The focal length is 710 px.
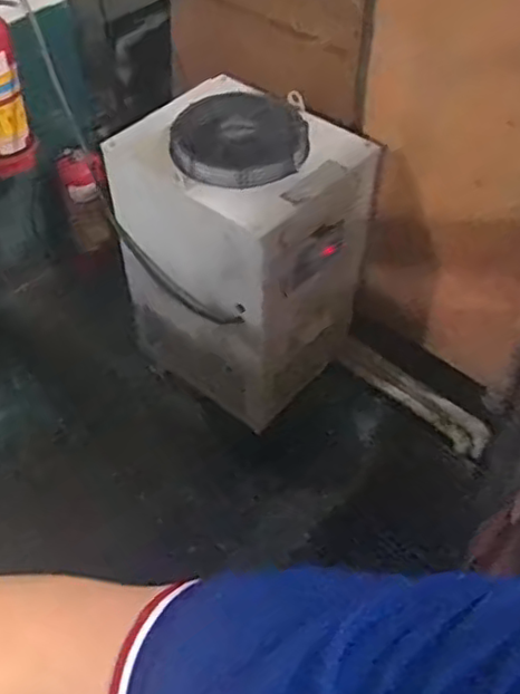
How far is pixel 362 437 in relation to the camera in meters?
1.70

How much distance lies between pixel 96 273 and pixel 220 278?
2.225 ft

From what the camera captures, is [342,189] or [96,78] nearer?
[342,189]

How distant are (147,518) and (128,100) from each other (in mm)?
1308

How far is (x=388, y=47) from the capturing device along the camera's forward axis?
4.590ft

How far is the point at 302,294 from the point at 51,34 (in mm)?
908

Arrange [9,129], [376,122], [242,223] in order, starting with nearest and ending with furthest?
[242,223] → [376,122] → [9,129]

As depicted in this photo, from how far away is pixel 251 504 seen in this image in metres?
1.66

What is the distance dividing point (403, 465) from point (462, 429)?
6.44 inches

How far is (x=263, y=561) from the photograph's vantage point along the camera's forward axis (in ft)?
5.32

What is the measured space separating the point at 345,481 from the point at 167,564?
0.45 m

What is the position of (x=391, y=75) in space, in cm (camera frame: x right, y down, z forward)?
(26.1, -54.2, 143.1)

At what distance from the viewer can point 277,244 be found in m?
1.42

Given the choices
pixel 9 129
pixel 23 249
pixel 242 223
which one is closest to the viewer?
pixel 242 223

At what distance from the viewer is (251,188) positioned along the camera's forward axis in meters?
1.38

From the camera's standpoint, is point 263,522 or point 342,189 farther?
point 263,522

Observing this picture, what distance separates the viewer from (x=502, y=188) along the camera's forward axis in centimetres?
130.2

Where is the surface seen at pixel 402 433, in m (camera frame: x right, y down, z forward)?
(0.334, 0.203, 1.691)

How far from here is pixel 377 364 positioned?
5.873ft

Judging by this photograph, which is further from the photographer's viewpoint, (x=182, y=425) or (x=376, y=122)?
(x=182, y=425)

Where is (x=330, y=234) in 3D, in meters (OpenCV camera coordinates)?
(0.146, -0.231, 1.476)

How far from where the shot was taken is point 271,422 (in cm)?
171.5

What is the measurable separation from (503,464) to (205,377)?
699 mm
